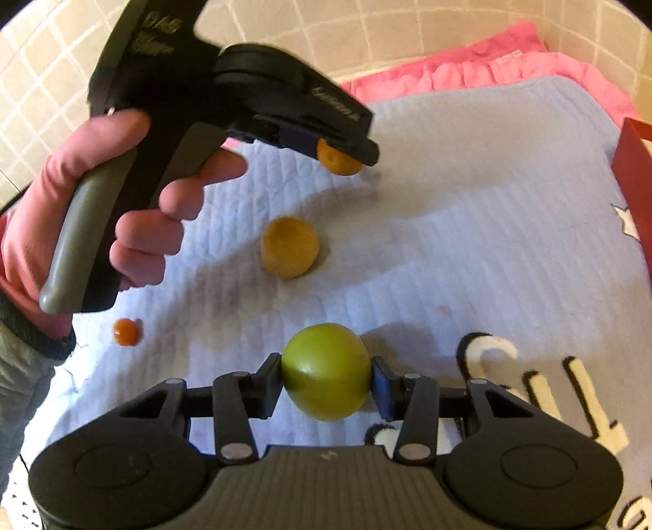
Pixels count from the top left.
Input: Which way should the wrist camera pan, right or left, to push the tiny orange fruit at (127, 331) out of the image soonest?
Output: right
Input: Would a person facing the camera see the yellow-orange fruit at (290, 247) to the right of the tiny orange fruit at (127, 331)?
Output: no
Input: Suppose a person claims the green fruit at (327, 369) is farther from the lens than the tiny orange fruit at (127, 331). Is that person right or wrong?
Output: wrong
